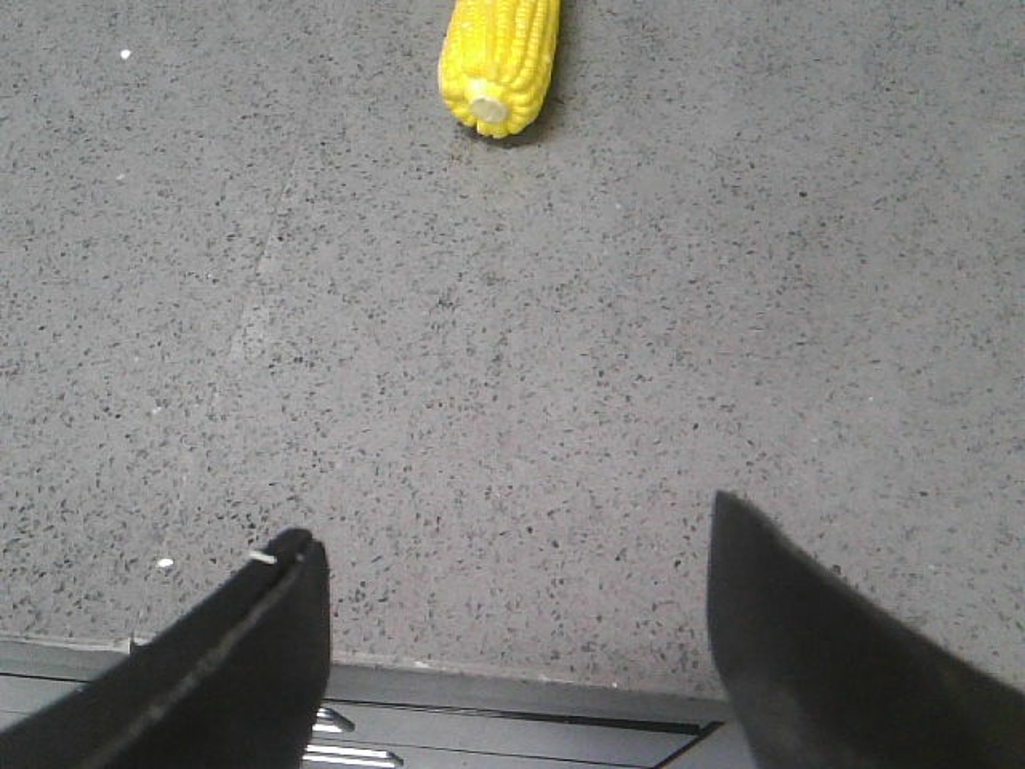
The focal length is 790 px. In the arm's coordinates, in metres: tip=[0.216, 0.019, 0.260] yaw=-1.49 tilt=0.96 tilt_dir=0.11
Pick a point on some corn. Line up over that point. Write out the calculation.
Corn: pixel (497, 60)
Spot straight below the gripper: (550, 753)
Offset right in the image ≈ -0.010 m
Offset up in the image ≈ 0.273 m
Image right, in the arm's axes = (cos(yaw), sin(yaw)) = (cos(-1.49), sin(-1.49)) = (0.081, -0.997)
Image up, in the arm's axes = (-sin(yaw), cos(yaw)) = (0.997, 0.081)
Move = offset right · image right + offset up · image up = -0.010 · (0.081, -0.997) + 0.273 · (0.997, 0.081) = (0.271, 0.032) m
Goal = tip + move = (0.216, 0.019) + (0.271, 0.032) = (0.487, 0.051) m
Length of the move = √(0.271² + 0.032²) = 0.273 m
Already lined up (within 0.02 m)? 0.273 ≥ 0.02, so no
